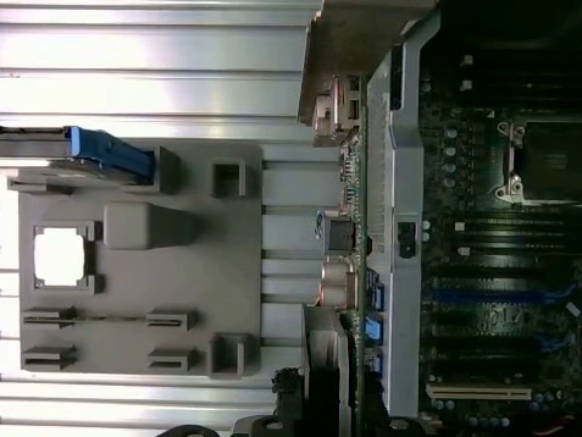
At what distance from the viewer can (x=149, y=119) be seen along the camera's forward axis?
438 millimetres

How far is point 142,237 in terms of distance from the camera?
28.7 centimetres

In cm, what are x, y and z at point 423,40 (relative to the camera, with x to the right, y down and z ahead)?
(7.6, -10.1, 27.7)

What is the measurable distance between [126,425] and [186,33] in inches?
14.15

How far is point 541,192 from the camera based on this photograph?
40.1 centimetres

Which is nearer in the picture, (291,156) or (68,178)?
(68,178)

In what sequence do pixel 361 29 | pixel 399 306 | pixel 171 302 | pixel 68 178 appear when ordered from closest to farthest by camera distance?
pixel 361 29, pixel 399 306, pixel 68 178, pixel 171 302

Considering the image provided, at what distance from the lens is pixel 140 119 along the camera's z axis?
438 mm

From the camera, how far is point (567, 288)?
1.301ft

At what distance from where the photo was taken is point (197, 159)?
1.412 feet

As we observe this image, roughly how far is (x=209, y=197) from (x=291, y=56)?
0.14 m

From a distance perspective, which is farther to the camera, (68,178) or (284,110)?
(284,110)

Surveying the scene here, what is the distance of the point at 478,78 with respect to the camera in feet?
1.32

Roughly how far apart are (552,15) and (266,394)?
14.70 inches

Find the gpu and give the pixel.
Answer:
(339, 319)

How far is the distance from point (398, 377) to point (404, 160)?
118 mm

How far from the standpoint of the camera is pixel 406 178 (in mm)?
259

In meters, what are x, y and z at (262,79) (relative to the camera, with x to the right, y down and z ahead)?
(-0.025, -0.122, 0.433)
